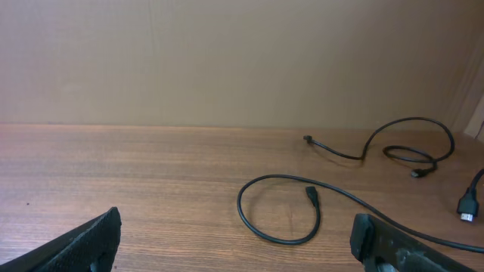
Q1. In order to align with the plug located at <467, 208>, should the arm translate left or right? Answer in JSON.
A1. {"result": "right"}

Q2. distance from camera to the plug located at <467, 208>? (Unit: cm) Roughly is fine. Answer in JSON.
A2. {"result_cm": 35}

